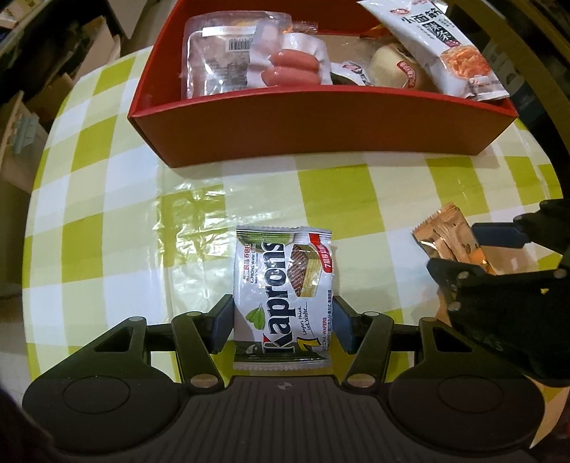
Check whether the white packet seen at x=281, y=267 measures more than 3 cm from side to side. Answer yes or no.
yes
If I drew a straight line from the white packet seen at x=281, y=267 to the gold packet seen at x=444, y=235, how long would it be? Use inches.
Around 4.8 in, point to point.
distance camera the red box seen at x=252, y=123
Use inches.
I'd say 6.1 in.
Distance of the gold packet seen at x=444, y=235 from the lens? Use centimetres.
Depth: 16.9 cm.
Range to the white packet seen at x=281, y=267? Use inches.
I'd estimate 5.8 in.
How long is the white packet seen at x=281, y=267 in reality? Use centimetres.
8.2 cm.
